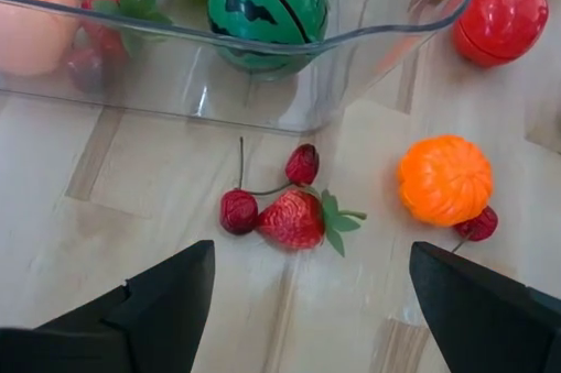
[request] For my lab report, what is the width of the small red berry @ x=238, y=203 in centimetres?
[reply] 1.9
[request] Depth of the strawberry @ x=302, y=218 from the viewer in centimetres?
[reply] 17.4
